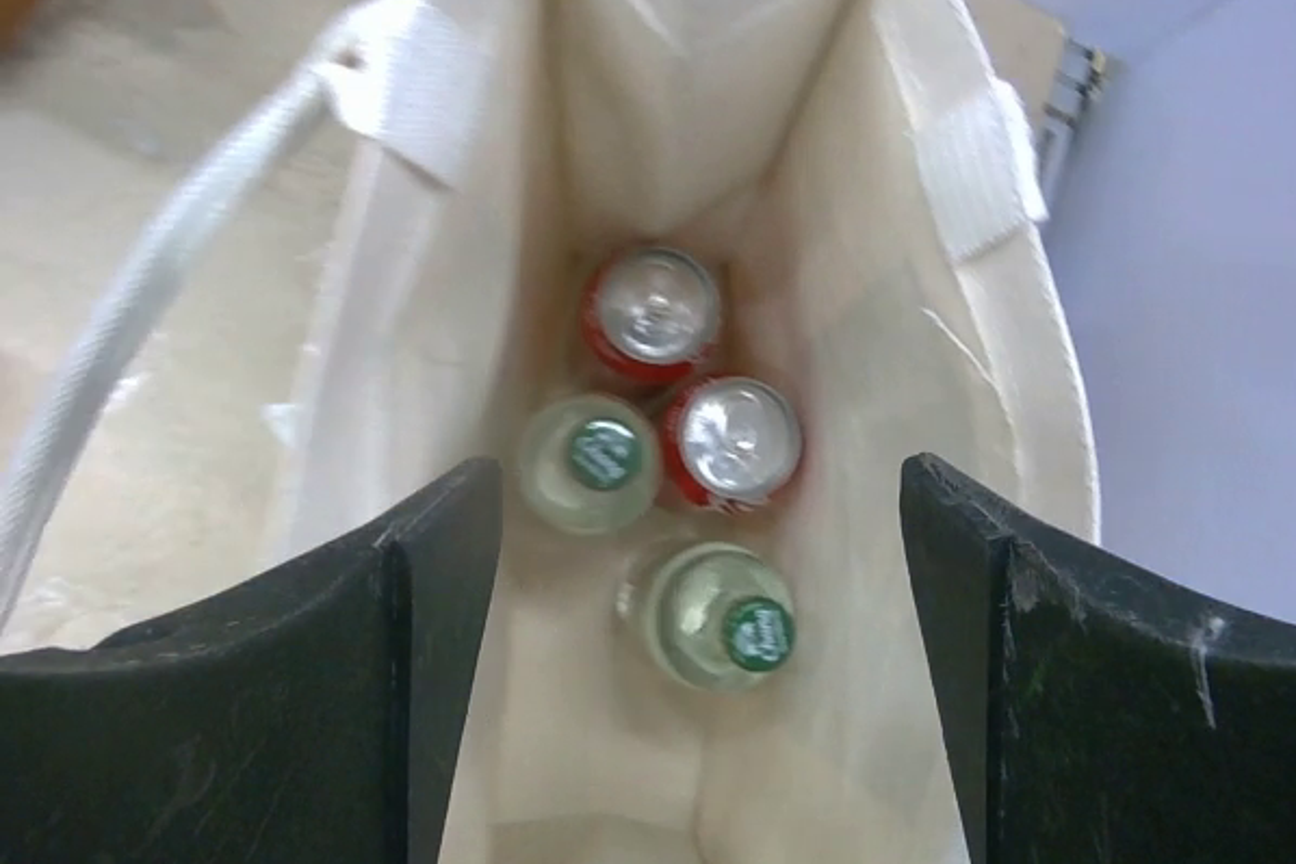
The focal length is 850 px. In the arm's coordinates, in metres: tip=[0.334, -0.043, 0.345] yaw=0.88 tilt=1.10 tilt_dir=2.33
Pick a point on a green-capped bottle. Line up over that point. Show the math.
Green-capped bottle: pixel (590, 449)
Where the gripper would land: (594, 510)
Offset right in the picture ≈ -0.004 m
Offset up in the picture ≈ 0.022 m
Picture right, in the arm's axes = (cos(yaw), sin(yaw)) = (cos(0.88), sin(0.88)) = (0.637, 0.771)
Picture up, in the arm's axes = (-sin(yaw), cos(yaw)) = (-0.771, 0.637)
Move = offset right × picture right + offset up × picture up = -0.004 × (0.637, 0.771) + 0.022 × (-0.771, 0.637) = (-0.020, 0.011) m
New position = tip + move = (0.334, -0.043) + (-0.020, 0.011) = (0.314, -0.032) m
Distance to move = √((-0.020)² + 0.011²) = 0.023 m
Lined up to begin with (within 0.02 m)? 0.023 ≥ 0.02, so no
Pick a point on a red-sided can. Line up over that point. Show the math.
Red-sided can: pixel (729, 432)
Where the gripper would land: (594, 510)
Offset right in the picture ≈ 0.062 m
Offset up in the picture ≈ 0.037 m
Picture right, in the arm's axes = (cos(yaw), sin(yaw)) = (cos(0.88), sin(0.88)) = (0.637, 0.771)
Picture up, in the arm's axes = (-sin(yaw), cos(yaw)) = (-0.771, 0.637)
Move = offset right × picture right + offset up × picture up = 0.062 × (0.637, 0.771) + 0.037 × (-0.771, 0.637) = (0.011, 0.071) m
New position = tip + move = (0.334, -0.043) + (0.011, 0.071) = (0.345, 0.028) m
Distance to move = √(0.011² + 0.071²) = 0.072 m
Lined up to begin with (within 0.02 m)? 0.072 ≥ 0.02, so no
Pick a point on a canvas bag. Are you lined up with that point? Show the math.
Canvas bag: pixel (796, 118)
Where the gripper would land: (594, 510)
Offset right in the picture ≈ 0.074 m
Offset up in the picture ≈ 0.156 m
Picture right, in the arm's axes = (cos(yaw), sin(yaw)) = (cos(0.88), sin(0.88)) = (0.637, 0.771)
Picture up, in the arm's axes = (-sin(yaw), cos(yaw)) = (-0.771, 0.637)
Move = offset right × picture right + offset up × picture up = 0.074 × (0.637, 0.771) + 0.156 × (-0.771, 0.637) = (-0.073, 0.156) m
New position = tip + move = (0.334, -0.043) + (-0.073, 0.156) = (0.261, 0.113) m
Distance to move = √((-0.073)² + 0.156²) = 0.172 m
Lined up (within 0.02 m)? 0.172 ≥ 0.02, so no
